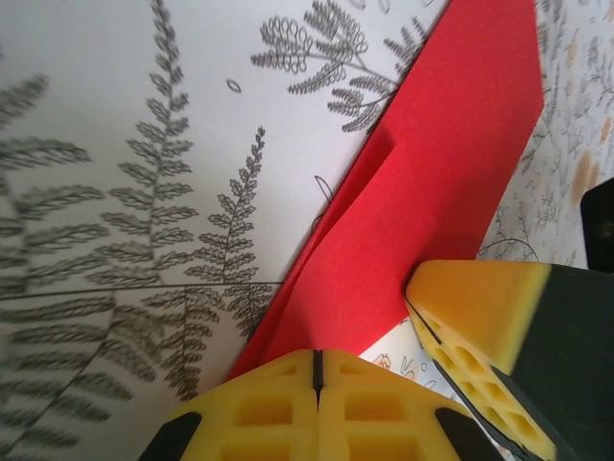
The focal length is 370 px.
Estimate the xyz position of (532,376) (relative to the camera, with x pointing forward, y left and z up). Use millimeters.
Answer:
(97, -58, -38)

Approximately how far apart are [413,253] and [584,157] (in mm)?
215

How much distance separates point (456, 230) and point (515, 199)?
0.062 metres

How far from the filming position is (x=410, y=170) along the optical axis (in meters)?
0.114

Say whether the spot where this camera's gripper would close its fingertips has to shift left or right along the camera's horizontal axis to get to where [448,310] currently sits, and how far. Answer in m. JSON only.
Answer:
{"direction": "right", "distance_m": 0.040}

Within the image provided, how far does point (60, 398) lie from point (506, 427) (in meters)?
0.125

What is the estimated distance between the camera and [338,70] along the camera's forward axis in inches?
3.42

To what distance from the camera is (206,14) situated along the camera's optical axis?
0.210 feet

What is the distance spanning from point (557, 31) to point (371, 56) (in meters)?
0.138

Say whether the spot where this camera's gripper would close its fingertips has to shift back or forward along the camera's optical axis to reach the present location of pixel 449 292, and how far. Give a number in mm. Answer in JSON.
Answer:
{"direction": "forward", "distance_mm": 23}

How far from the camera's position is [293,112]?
81 mm

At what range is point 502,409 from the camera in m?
0.112

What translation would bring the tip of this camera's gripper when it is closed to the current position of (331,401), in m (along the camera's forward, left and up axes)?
(-0.027, -0.002, 0.004)

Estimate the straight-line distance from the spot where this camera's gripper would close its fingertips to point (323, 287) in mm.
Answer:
20

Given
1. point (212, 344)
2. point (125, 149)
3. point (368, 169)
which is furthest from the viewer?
point (368, 169)

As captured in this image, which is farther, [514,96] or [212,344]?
[514,96]

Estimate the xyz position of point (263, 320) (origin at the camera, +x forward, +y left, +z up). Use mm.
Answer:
(89, 11, -21)

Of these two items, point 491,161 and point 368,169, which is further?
point 491,161

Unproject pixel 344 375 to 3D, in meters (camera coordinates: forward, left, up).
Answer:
(0.077, -0.007, -0.030)

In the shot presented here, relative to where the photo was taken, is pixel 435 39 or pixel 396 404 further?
pixel 435 39

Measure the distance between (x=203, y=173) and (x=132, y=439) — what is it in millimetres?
54

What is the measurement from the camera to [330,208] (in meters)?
0.095

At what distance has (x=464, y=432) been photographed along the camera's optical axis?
0.057 metres

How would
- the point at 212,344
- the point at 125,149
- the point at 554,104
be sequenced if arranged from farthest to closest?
the point at 554,104, the point at 212,344, the point at 125,149

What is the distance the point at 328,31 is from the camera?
0.083m

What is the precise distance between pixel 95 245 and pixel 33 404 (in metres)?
0.027

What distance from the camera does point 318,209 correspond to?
0.305ft
